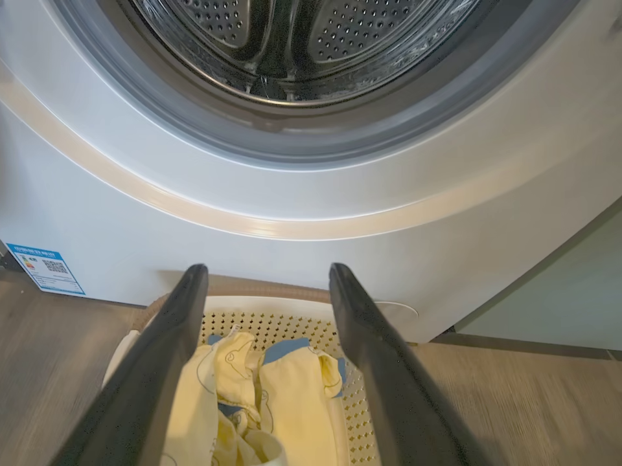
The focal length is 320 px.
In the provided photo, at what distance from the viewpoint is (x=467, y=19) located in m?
0.21

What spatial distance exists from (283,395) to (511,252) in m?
0.28

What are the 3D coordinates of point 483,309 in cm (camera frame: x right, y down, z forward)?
(21.4, 9.6, 42.6)

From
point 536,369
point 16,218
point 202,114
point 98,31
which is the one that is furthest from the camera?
point 536,369

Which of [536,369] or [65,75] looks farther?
[536,369]

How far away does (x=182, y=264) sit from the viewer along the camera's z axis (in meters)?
0.36

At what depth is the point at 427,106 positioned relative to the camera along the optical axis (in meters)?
0.23

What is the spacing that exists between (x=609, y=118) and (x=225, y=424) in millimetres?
408

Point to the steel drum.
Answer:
(304,39)

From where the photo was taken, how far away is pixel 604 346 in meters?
0.52

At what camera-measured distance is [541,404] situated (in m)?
0.53

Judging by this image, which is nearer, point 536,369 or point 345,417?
point 345,417

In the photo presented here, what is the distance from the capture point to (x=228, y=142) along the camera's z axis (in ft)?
0.82

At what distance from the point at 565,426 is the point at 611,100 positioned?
522 millimetres

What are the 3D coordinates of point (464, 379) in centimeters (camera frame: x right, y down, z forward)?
(23.8, 22.9, 52.4)

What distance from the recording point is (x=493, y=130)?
0.24m

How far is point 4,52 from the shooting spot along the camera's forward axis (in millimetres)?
182

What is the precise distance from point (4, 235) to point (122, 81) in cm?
27.6
